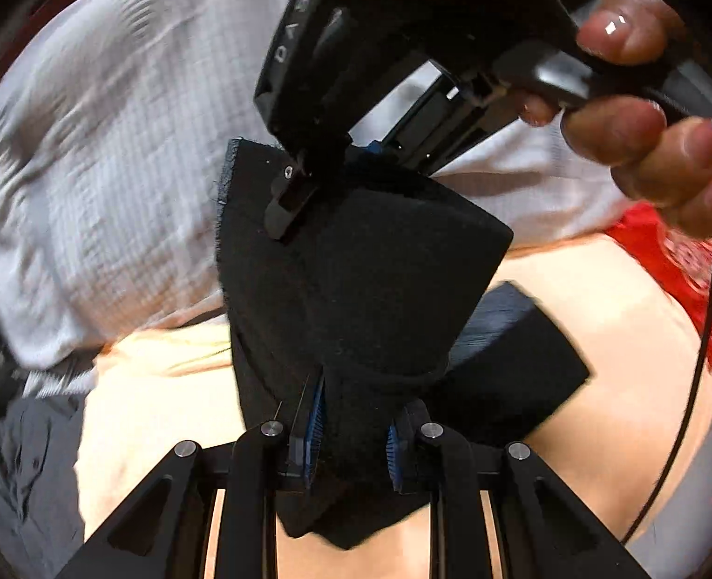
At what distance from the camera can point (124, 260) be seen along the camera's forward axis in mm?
258

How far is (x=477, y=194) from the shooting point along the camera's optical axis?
0.32 m

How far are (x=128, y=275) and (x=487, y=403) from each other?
1.405 feet

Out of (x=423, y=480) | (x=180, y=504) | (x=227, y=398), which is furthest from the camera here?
(x=227, y=398)

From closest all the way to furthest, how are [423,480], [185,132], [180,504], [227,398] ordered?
[180,504]
[423,480]
[185,132]
[227,398]

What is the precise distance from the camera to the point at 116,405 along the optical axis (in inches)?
10.62

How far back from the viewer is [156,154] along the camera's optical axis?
21.3cm

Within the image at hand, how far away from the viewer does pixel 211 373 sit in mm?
304

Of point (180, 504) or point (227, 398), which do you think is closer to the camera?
point (180, 504)

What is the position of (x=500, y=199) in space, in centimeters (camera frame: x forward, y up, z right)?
(32.4, 11.6, 18.6)

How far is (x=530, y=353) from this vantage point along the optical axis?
0.28 metres

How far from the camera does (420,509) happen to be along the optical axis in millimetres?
197

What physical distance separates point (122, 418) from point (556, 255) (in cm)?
69.9

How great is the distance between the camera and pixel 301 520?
18.8 centimetres

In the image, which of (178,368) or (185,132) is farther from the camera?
(178,368)

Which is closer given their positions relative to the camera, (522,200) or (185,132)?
(185,132)

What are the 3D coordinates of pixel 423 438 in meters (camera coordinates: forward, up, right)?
(0.073, -0.042, 0.020)

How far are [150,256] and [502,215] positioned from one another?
17.35 inches

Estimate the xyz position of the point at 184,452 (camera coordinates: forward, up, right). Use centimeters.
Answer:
(6.0, -4.5, -4.8)

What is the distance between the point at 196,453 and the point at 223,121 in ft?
0.89

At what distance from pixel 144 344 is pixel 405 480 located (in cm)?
38.8

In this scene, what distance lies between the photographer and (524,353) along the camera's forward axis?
0.28 metres

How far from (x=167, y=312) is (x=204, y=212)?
0.15m
